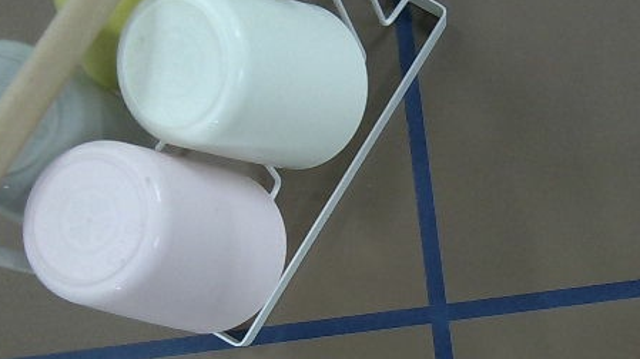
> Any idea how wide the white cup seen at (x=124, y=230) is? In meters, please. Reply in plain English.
Somewhere near 0.060 metres.
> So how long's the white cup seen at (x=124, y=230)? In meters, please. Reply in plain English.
Maybe 0.100 metres.
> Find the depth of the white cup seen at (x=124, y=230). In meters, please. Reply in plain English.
The camera is 0.224 metres from the white cup seen at (x=124, y=230).
